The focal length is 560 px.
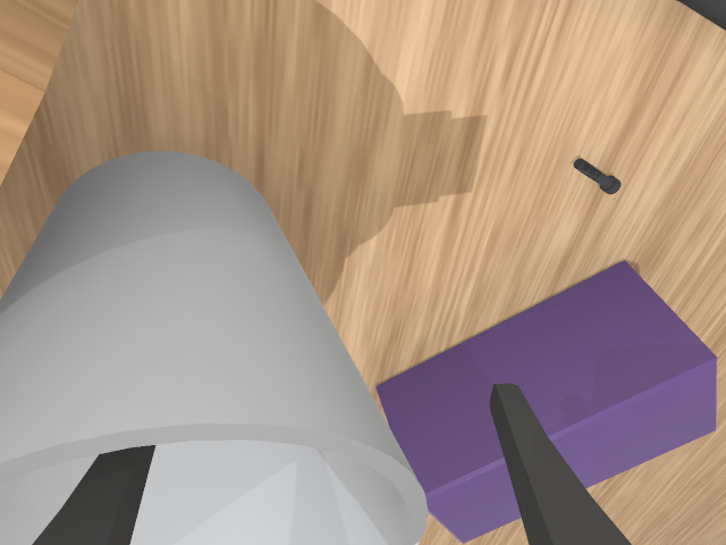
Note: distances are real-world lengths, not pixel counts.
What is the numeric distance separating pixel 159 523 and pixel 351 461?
1.78 inches

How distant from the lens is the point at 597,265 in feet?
0.60

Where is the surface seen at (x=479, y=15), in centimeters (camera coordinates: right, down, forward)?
(2.4, -5.4, 12.0)

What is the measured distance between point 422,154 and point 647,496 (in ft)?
0.96

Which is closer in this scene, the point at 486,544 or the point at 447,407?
the point at 447,407

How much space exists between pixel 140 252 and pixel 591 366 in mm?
134

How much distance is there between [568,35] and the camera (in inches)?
5.06

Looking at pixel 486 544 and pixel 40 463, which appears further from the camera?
pixel 486 544

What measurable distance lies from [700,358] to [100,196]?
154 mm

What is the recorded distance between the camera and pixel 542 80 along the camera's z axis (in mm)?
134

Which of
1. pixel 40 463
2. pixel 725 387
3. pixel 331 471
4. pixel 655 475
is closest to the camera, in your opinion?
pixel 40 463

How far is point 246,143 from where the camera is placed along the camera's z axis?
124mm

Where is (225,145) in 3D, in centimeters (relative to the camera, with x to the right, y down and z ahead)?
(-3.0, -2.8, 12.3)

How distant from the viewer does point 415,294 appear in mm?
171

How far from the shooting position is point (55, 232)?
0.10 metres

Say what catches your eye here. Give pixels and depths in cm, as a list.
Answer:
- block (577, 383): 16.6 cm
- bolt (598, 176): 15.4 cm
- cup (157, 357): 6.5 cm

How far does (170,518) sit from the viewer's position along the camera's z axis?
118 millimetres

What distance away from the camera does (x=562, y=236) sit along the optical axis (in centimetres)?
17.1
